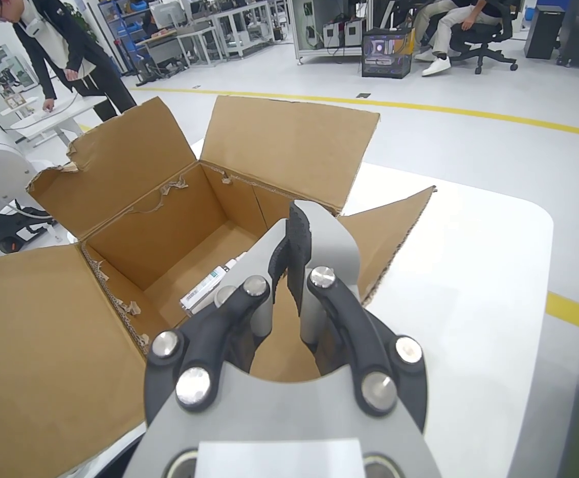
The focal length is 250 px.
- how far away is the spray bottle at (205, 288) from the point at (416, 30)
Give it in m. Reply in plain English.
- 3.354m or so.
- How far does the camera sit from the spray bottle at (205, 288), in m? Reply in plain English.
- I'd estimate 0.403m.
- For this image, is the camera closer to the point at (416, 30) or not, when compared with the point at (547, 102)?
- no
